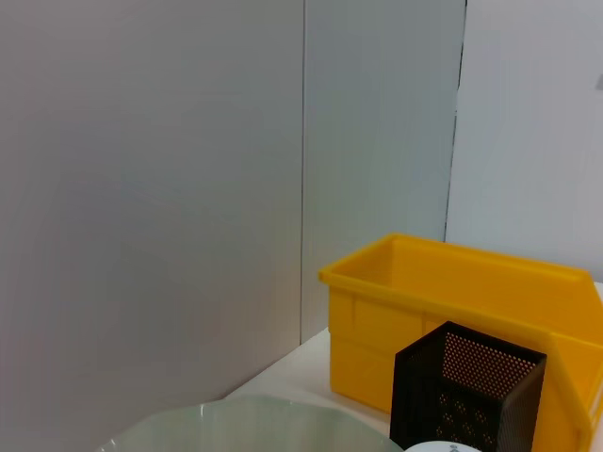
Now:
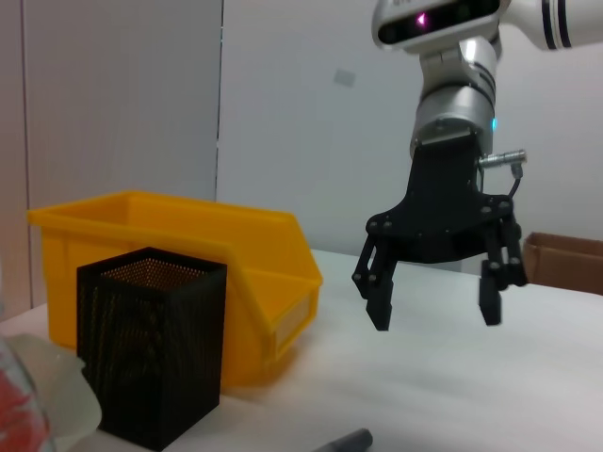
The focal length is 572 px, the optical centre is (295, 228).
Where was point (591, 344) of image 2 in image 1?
out of view
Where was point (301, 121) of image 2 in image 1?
[553, 133]
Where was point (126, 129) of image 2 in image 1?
[377, 162]
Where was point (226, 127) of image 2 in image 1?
[462, 141]
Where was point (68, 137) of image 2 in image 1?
[332, 180]
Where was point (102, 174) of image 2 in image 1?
[357, 210]
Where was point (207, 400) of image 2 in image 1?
out of view
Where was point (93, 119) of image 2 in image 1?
[352, 158]
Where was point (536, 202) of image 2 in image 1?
out of view
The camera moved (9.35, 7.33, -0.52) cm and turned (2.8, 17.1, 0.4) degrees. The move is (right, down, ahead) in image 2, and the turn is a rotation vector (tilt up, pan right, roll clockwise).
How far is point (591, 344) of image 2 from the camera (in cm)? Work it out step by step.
Match in image 1: out of view, so can't triangulate
Estimated depth ≈ 60.0 cm
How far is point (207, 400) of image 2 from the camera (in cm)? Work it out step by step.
Match in image 1: out of view, so can't triangulate
Estimated depth ≈ 41.2 cm
